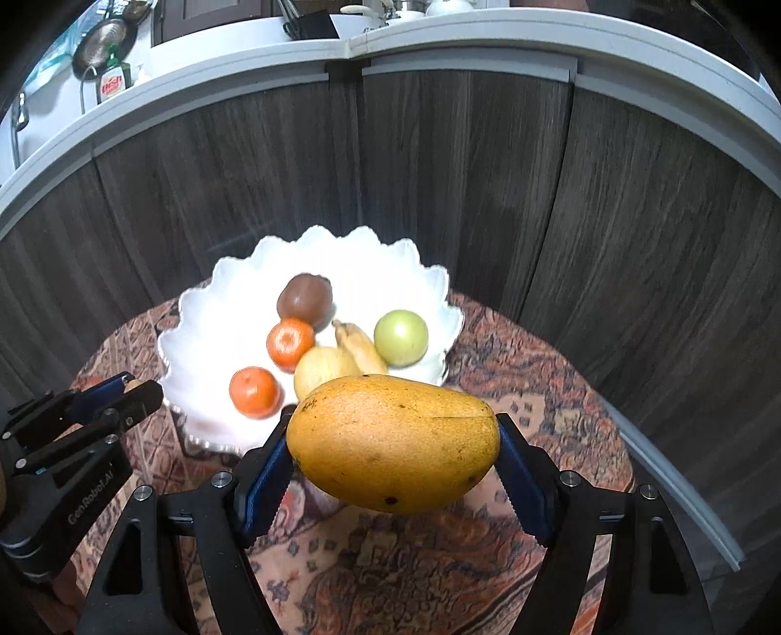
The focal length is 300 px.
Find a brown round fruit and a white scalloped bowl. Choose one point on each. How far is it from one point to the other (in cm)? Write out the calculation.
Brown round fruit: at (307, 296), depth ≈ 28.7 cm
White scalloped bowl: at (226, 320), depth ≈ 30.0 cm
Difference in the image plane ≈ 10.5 cm
Depth difference = 30.0 − 28.7 = 1.3 cm
Straight-line distance = √(difference in the image plane² + depth difference²) = √(10.5² + 1.3²) = 10.6 cm
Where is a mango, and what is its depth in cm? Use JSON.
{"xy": [391, 444], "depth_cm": 8.4}
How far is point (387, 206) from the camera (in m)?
0.489
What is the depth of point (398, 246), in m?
0.321
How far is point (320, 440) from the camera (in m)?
0.086
